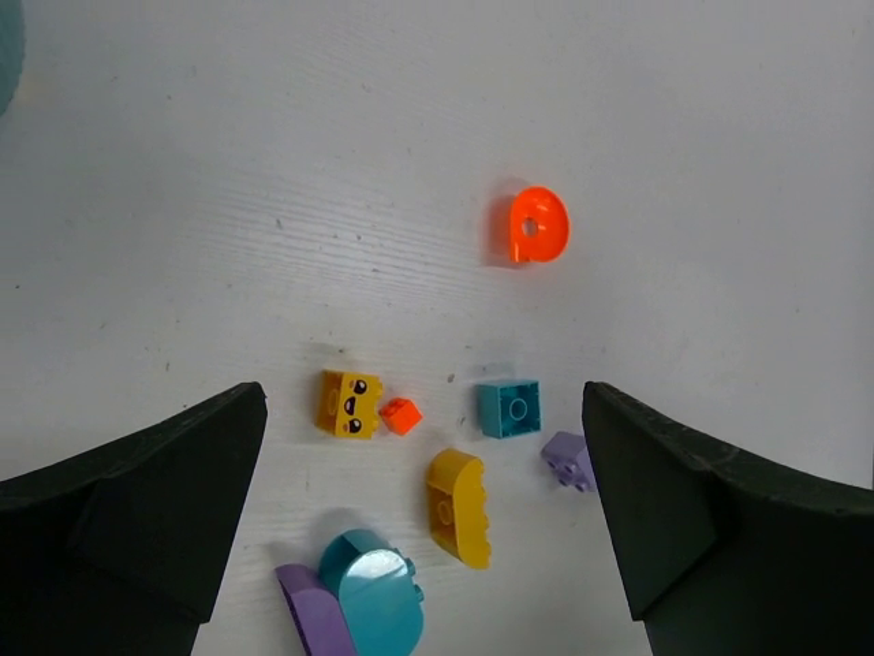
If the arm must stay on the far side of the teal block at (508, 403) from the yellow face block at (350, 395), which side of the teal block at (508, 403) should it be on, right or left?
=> Right.
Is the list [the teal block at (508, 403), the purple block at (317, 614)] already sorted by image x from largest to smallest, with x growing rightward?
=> Yes.
